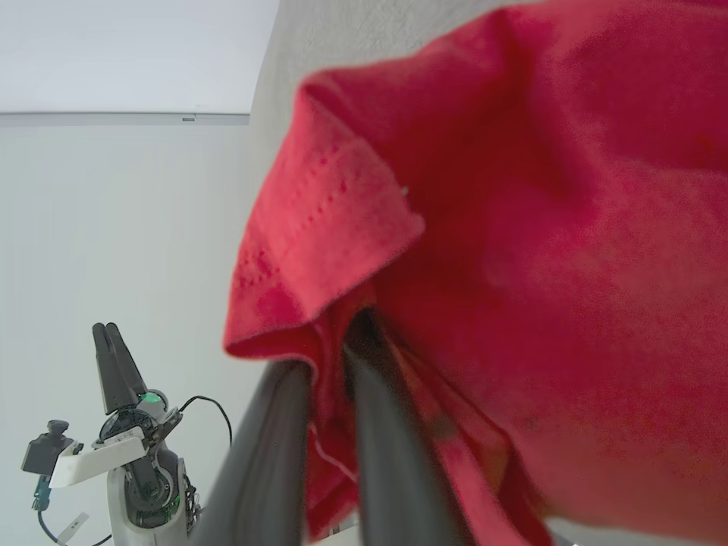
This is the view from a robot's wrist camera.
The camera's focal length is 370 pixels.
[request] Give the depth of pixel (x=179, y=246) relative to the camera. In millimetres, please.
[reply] 867
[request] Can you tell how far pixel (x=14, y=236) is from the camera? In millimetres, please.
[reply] 712
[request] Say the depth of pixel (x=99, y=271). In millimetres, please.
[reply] 785
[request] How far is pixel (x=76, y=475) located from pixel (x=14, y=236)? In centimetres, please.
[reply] 71.3
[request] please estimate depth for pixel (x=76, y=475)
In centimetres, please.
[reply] 28.3
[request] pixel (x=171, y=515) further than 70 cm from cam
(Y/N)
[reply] N
